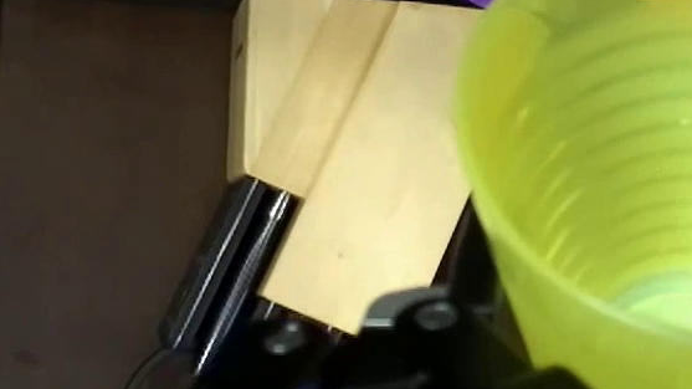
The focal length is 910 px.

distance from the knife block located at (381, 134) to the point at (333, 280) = 9.2 cm.
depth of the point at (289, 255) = 55.5 cm.
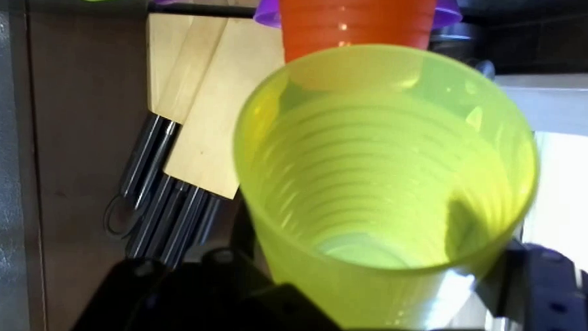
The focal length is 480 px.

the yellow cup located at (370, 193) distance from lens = 19.0 cm.
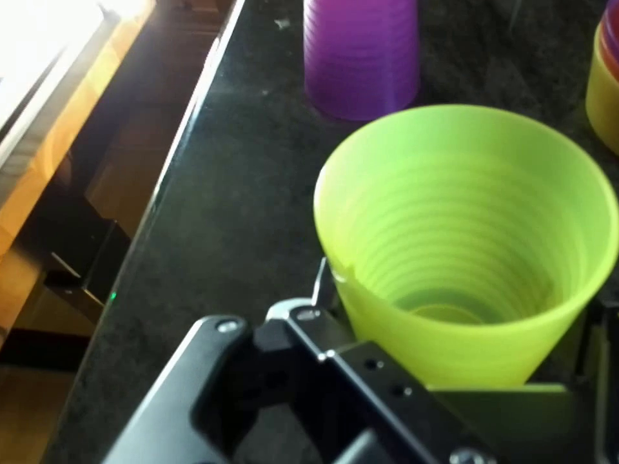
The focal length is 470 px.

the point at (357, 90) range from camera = 28.2 cm.
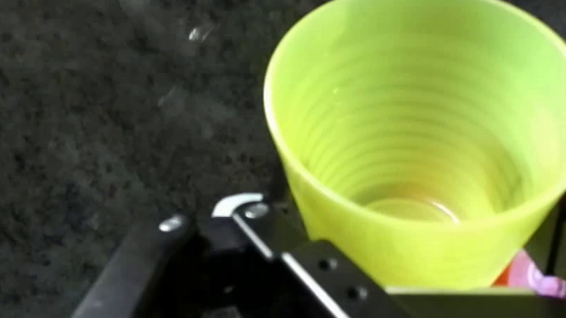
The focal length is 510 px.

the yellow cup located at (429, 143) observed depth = 17.6 cm.
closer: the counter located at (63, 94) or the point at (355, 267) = The point at (355, 267).
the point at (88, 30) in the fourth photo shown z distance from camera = 23.1 cm.
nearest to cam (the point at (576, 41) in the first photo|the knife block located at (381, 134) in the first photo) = The point at (576, 41) in the first photo.
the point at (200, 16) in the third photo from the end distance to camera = 55.4 cm.
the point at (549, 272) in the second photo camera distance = 11.6 cm.
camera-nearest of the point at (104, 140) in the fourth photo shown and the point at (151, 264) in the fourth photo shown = The point at (151, 264) in the fourth photo shown.
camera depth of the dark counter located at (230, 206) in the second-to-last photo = 27.2 cm.
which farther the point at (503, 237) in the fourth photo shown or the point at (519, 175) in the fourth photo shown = The point at (519, 175) in the fourth photo shown.
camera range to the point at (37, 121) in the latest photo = 24.1 cm.
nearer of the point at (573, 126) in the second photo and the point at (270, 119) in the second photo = The point at (270, 119) in the second photo.
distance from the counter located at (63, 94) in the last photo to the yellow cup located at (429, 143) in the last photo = 16.7 cm.
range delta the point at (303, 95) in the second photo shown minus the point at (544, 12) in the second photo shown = -36.9 cm.
